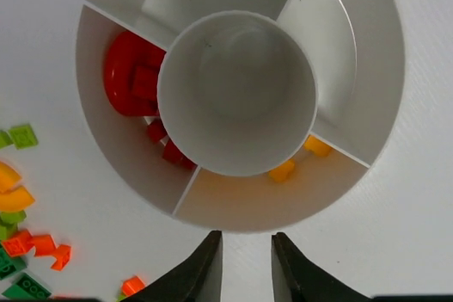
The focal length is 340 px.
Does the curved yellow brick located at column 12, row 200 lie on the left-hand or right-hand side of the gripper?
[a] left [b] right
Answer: [a]
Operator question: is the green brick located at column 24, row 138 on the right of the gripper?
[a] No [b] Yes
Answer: [a]
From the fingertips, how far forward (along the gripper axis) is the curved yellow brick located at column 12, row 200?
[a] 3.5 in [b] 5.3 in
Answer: [a]
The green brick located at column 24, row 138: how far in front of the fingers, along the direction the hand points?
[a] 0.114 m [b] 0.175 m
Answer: [a]
